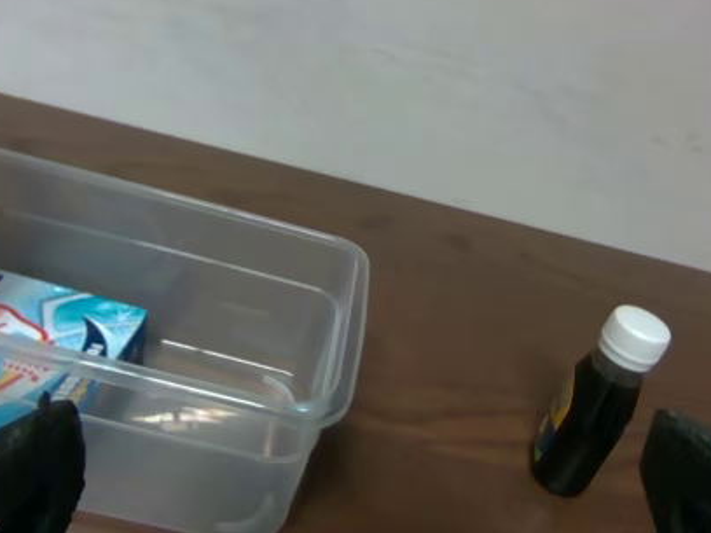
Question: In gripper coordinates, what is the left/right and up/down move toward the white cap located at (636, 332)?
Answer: It's 13.4 centimetres right and 8.4 centimetres down.

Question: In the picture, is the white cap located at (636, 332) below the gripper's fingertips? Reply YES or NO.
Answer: NO.

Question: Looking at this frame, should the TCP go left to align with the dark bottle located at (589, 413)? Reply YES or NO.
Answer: NO

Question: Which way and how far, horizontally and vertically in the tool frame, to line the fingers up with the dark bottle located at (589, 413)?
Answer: Move 11.8 centimetres right and 13.1 centimetres down.

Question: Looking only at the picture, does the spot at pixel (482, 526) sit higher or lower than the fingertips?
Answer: The spot at pixel (482, 526) is lower in the picture.

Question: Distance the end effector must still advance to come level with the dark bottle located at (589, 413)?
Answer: About 16.0 centimetres along the axis.

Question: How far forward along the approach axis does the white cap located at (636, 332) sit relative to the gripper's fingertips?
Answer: Around 16.3 centimetres forward.

